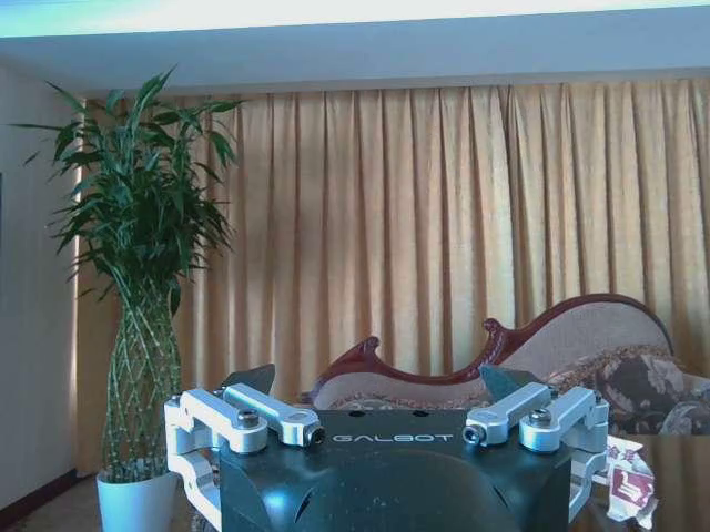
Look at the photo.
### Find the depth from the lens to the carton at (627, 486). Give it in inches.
Approx. 20.7 in.

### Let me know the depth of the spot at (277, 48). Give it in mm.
Approx. 2065 mm.

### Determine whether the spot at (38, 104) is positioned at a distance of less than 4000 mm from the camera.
Yes.

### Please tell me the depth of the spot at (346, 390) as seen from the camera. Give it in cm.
Approx. 191.2 cm.

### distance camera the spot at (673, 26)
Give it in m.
Approx. 1.933 m.

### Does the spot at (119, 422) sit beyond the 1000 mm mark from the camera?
Yes.

